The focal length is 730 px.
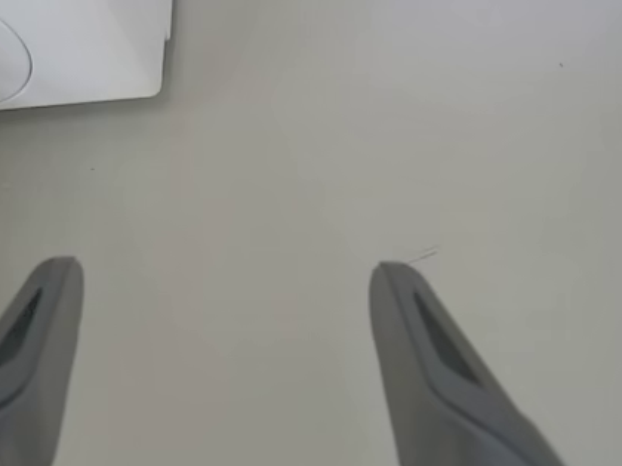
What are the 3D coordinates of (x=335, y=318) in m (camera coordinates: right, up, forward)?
(0.010, -0.038, 0.329)

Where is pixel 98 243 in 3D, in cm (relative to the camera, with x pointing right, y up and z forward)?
(-10.5, -0.6, 35.1)

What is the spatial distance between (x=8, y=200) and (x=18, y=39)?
0.096 metres

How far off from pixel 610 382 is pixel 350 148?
0.149 m

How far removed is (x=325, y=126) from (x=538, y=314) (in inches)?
5.12

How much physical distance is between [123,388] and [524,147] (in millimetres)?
217

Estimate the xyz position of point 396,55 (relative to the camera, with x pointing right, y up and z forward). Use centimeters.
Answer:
(4.5, 9.2, 38.2)

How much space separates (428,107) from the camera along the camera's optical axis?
1.209 ft

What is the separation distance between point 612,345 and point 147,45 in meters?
0.241

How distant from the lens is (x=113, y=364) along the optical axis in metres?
0.327

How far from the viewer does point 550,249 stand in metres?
0.337

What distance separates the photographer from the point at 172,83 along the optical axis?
0.384 meters

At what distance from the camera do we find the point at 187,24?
0.399m

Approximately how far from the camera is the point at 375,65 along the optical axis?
380 mm

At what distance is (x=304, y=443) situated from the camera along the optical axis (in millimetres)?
310

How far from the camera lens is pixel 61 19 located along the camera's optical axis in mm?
297

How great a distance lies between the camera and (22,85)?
34.1cm

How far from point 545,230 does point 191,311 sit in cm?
16.2
